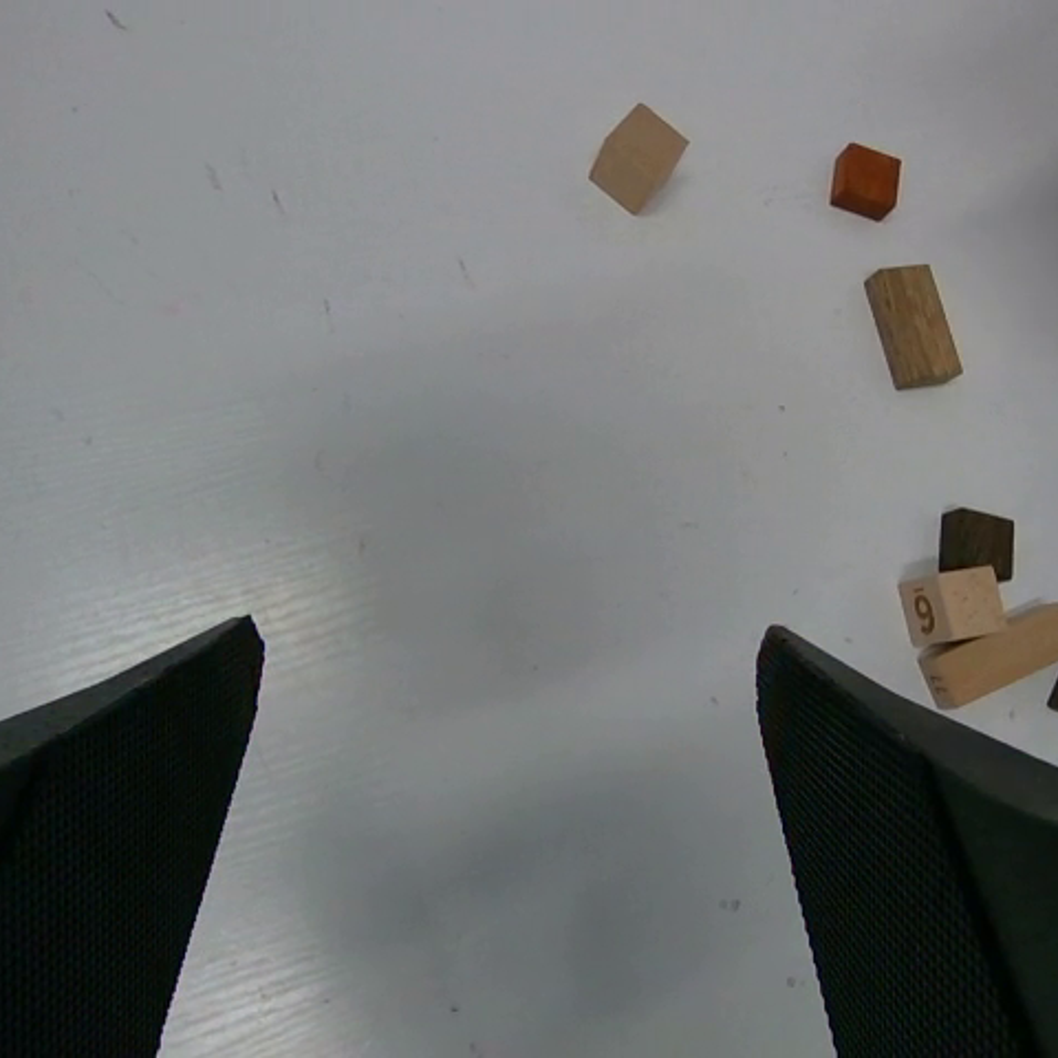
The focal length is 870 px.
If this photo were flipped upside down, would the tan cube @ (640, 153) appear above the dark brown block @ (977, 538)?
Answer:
no
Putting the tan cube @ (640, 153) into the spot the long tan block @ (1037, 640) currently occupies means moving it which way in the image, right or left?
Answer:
right
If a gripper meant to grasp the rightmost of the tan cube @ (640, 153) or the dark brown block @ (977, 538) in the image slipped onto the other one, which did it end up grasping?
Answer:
the tan cube
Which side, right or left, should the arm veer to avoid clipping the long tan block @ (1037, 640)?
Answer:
left
